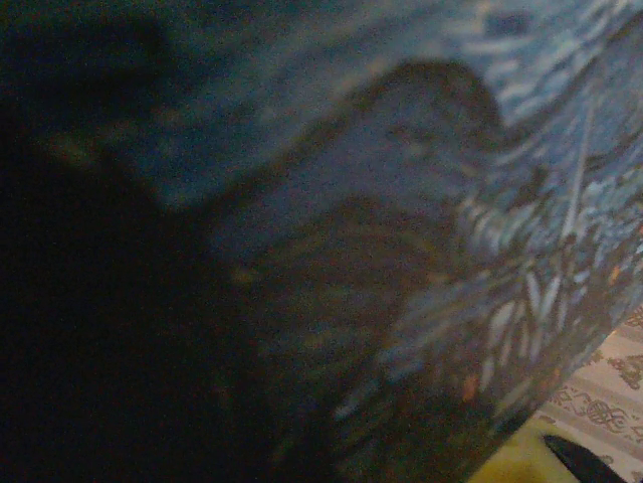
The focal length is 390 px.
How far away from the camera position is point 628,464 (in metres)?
0.49

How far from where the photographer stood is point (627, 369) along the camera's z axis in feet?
1.71

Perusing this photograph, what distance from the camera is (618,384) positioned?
1.706 ft

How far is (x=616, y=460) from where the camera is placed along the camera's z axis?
50.1 centimetres

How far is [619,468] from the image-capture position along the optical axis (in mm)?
497

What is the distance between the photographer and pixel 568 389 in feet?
1.81
